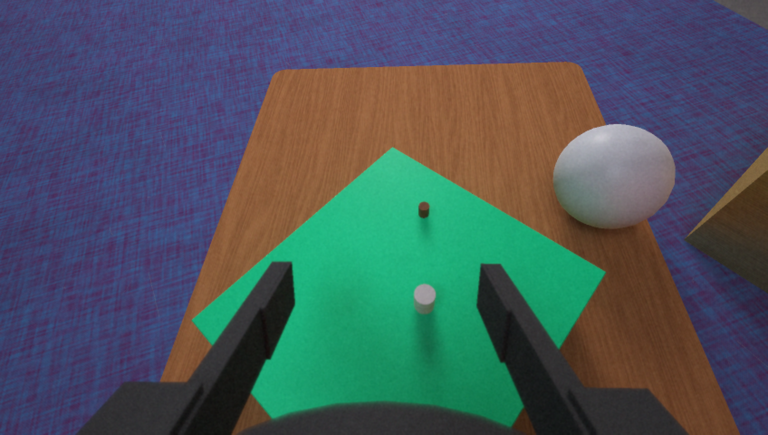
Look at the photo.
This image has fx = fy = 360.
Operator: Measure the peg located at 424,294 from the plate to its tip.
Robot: 1.3 cm.
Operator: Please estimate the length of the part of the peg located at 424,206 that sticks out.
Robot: 0.8 cm.
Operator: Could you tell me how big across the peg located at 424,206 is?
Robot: 0.6 cm.
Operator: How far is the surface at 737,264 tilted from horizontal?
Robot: 90 degrees.
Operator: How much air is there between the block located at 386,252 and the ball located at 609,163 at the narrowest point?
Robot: 4.5 cm.
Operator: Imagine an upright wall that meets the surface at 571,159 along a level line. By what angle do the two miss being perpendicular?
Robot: 63 degrees.
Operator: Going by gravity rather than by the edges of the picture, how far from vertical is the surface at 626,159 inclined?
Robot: 66 degrees.
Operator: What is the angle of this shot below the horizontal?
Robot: 55 degrees.
